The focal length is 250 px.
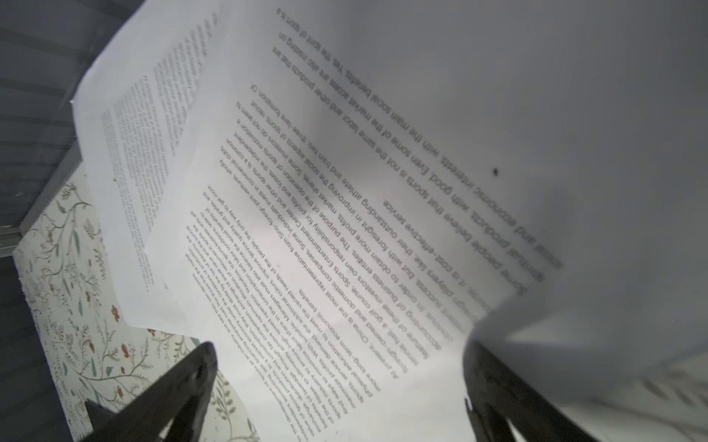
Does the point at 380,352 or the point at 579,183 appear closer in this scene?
the point at 579,183

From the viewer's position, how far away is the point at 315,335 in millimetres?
130

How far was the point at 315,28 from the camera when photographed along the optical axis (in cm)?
10.2

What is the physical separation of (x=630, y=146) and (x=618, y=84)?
0.050 ft

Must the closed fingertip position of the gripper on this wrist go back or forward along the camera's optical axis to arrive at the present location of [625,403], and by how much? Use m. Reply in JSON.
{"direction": "back", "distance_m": 0.020}

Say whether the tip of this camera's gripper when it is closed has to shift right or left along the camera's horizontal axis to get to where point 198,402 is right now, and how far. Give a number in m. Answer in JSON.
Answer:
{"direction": "left", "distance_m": 0.045}

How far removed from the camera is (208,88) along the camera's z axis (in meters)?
0.138

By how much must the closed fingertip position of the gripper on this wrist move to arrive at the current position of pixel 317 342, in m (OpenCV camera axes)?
(-0.012, 0.012, 0.036)

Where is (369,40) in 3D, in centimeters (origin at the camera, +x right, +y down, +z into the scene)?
(1.0, -6.1, 9.3)

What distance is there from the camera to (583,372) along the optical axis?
0.078 meters

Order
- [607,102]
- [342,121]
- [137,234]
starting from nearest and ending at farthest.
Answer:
[607,102], [342,121], [137,234]

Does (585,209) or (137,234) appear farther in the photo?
(137,234)

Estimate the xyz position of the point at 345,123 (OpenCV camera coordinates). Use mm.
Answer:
(1, -36, 103)

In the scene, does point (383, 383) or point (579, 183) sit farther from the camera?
point (383, 383)

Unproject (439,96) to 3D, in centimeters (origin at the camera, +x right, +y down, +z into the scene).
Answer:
(3.3, -3.8, 8.5)

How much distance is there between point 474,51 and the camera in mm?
78

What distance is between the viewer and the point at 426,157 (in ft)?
0.295

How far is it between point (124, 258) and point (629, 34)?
0.327m

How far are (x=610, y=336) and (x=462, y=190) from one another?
5.8cm

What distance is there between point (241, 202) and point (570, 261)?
0.472 ft

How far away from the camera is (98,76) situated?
196 millimetres

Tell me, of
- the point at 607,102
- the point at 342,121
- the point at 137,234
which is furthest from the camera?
the point at 137,234

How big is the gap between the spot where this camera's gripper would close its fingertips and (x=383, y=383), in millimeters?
36

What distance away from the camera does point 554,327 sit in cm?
8.0

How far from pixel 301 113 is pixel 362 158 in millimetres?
36

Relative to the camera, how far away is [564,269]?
0.076 meters

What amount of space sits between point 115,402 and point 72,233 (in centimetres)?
20.2
